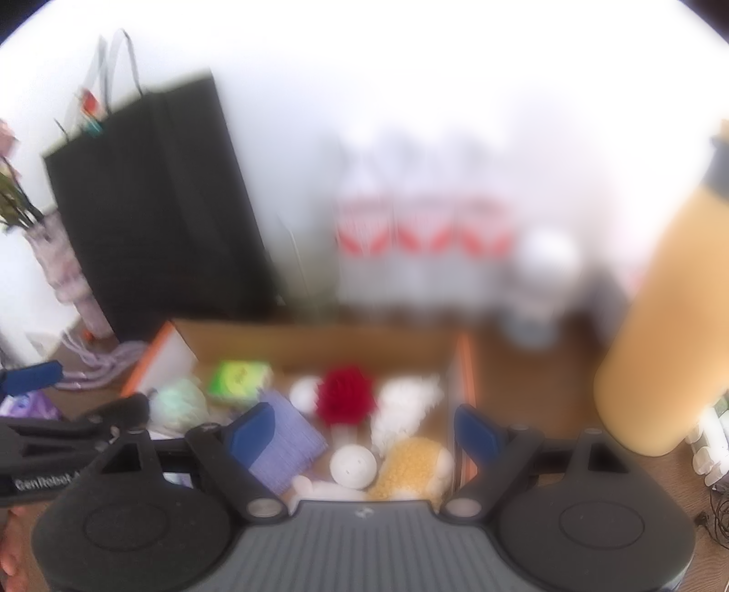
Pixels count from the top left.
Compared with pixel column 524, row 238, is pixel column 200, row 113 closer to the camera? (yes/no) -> yes
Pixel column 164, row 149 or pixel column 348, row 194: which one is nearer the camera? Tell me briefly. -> That's pixel column 164, row 149.
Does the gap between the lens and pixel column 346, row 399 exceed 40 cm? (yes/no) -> no
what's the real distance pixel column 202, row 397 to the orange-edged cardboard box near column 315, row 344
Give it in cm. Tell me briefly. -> 13.0 cm or so.
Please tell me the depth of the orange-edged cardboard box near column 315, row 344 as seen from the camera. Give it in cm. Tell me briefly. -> Close to 34.2 cm.
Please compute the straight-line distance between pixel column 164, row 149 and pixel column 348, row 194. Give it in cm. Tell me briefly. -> roughly 18.3 cm
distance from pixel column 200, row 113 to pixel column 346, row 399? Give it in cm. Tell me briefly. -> I'd say 31.8 cm.
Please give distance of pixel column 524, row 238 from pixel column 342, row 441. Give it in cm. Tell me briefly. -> Around 27.8 cm.
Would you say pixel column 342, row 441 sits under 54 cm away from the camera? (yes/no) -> yes
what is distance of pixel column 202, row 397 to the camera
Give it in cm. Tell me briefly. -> Depth: 31.2 cm.
